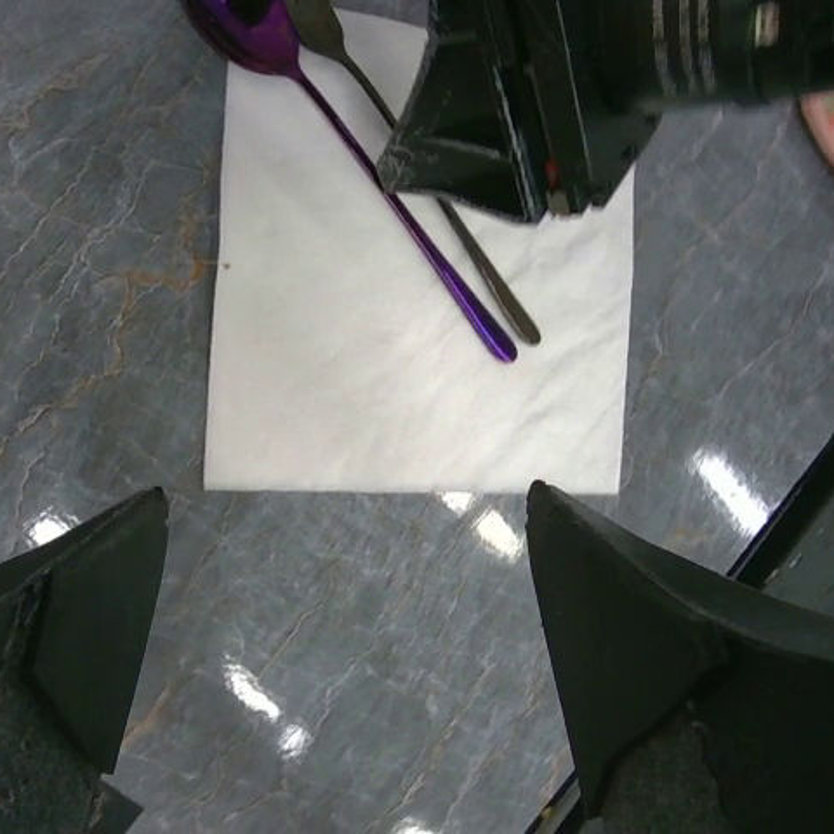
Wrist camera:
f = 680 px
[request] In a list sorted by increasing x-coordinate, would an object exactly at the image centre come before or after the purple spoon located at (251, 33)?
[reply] After.
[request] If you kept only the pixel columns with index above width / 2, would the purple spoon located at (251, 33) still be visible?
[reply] No.
